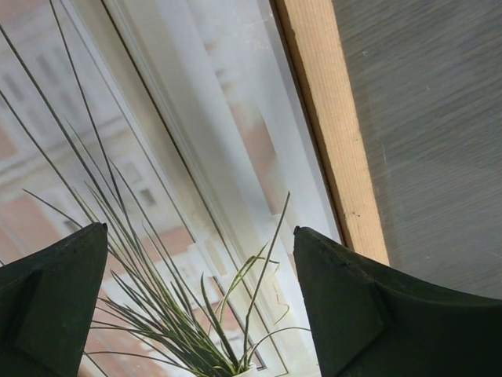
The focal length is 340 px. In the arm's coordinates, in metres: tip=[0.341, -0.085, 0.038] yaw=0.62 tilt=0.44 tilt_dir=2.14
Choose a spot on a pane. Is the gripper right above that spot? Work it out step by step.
Pane: pixel (441, 58)
Going straight down, the gripper lands at: (199, 212)
Error right in the picture ≈ 0.102 m
Error up in the picture ≈ 0.070 m
Picture right, in the arm's axes = (cos(yaw), sin(yaw)) = (cos(0.62), sin(0.62)) = (0.814, 0.581)
Picture up, in the arm's axes = (-sin(yaw), cos(yaw)) = (-0.581, 0.814)
Move = error right × picture right + error up × picture up = 0.102 × (0.814, 0.581) + 0.070 × (-0.581, 0.814) = (0.042, 0.116) m
Goal = tip + move = (0.341, -0.085) + (0.042, 0.116) = (0.383, 0.031) m
Distance to move = √(0.042² + 0.116²) = 0.123 m
Lined up (within 0.02 m)? 0.123 ≥ 0.02, so no
